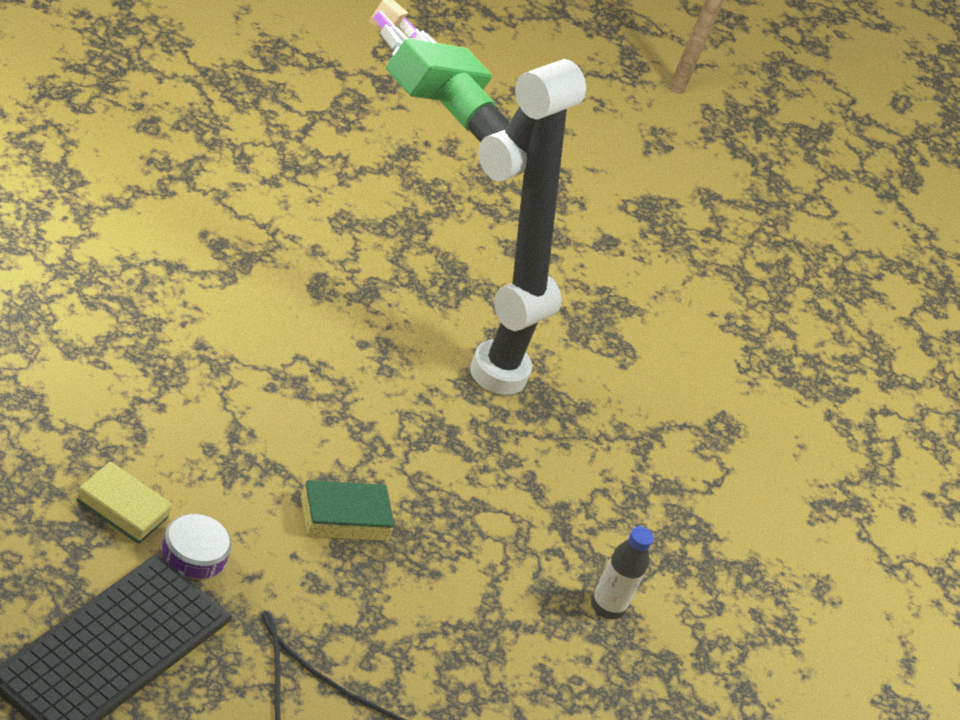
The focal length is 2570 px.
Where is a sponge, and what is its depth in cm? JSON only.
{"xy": [124, 502], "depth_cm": 324.6}
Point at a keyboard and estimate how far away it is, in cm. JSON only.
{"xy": [111, 646], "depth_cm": 309.1}
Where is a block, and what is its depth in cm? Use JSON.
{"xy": [389, 13], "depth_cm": 355.6}
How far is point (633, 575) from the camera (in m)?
3.32
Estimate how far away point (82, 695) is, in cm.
303.0
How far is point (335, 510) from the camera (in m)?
3.33
